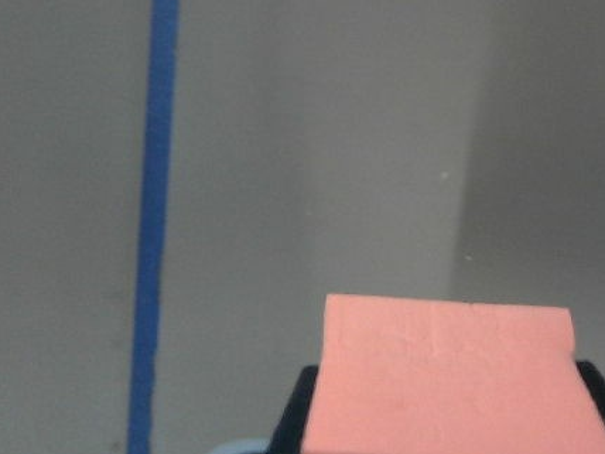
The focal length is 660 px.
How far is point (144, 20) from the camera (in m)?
0.237
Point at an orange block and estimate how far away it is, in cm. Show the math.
Position in the image: (445, 399)
Endpoints: (314, 396), (588, 396)
Span in the image = 588 − 314 = 274 px
Physical span ≈ 5.5 cm
Distance from the camera = focal length × physical span / span in the image = 660 × 5.5 / 274 = 13.2 cm
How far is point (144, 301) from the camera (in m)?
0.254
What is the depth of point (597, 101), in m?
0.241
